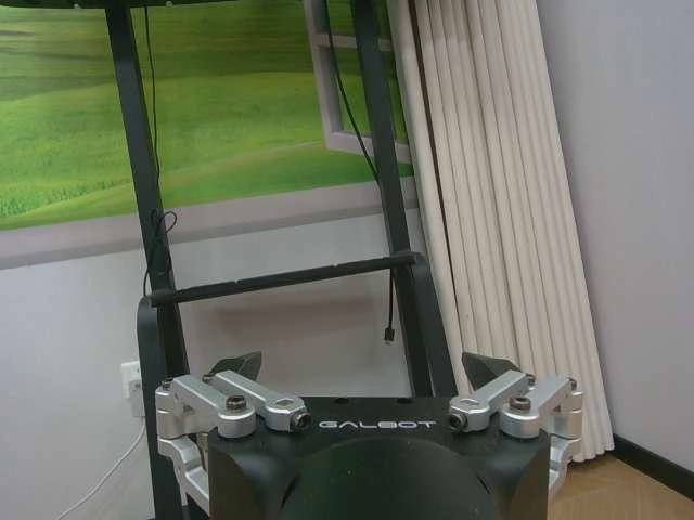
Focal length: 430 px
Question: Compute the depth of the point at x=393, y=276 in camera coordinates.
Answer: Approximately 96.9 cm.

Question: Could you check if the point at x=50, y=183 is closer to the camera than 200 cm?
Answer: Yes.

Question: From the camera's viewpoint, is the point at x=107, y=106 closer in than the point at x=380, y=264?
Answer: No.

